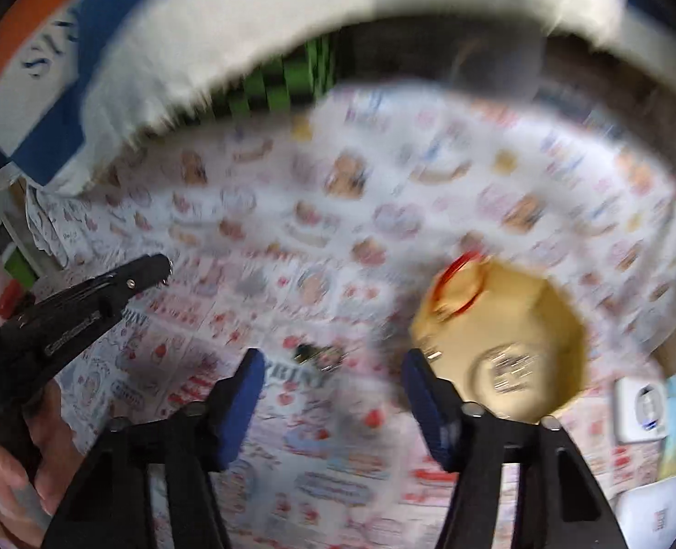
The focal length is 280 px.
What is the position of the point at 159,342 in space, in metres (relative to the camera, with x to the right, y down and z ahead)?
(-0.152, 0.058, 0.200)

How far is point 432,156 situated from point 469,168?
2.6cm

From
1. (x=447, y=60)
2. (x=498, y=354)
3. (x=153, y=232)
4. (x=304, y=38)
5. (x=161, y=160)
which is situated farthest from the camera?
(x=153, y=232)

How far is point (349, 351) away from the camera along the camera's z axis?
19.1 centimetres

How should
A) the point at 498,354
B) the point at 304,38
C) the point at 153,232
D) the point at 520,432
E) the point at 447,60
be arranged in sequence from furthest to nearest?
1. the point at 153,232
2. the point at 498,354
3. the point at 447,60
4. the point at 304,38
5. the point at 520,432

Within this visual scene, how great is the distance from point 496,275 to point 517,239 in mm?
33

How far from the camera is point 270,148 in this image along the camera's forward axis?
17.9cm

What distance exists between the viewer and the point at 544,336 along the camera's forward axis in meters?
0.171

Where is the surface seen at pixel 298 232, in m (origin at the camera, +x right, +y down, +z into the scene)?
(-0.034, -0.036, 0.240)

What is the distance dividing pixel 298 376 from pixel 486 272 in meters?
0.156

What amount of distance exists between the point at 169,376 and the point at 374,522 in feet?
0.584

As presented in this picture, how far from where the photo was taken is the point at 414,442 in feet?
0.468

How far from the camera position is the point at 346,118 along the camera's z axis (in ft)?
0.501

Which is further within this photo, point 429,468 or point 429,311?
point 429,311

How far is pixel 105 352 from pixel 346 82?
1.028ft

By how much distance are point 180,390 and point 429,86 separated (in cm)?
27.2

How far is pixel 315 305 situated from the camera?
220mm

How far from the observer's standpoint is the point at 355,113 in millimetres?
149

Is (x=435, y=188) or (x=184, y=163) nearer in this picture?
(x=435, y=188)

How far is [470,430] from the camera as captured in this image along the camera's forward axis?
0.064 m

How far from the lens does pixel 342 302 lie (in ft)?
0.721

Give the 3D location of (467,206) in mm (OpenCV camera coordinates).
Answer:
(91, -47, 179)

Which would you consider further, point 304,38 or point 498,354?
point 498,354
